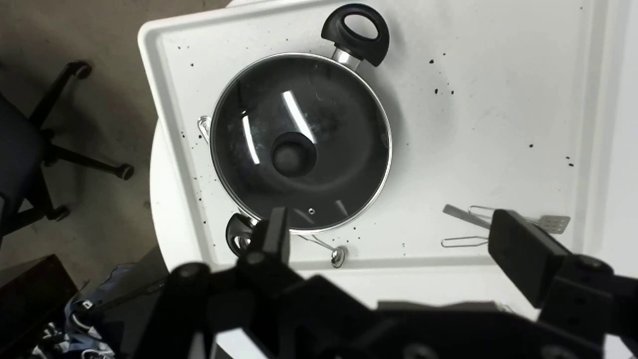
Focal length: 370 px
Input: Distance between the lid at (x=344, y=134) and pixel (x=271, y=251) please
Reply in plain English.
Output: 47.2 centimetres or so.
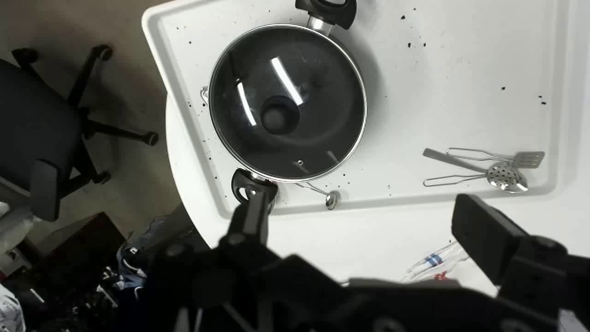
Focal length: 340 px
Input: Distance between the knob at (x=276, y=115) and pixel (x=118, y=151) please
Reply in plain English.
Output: 153.0 centimetres or so.
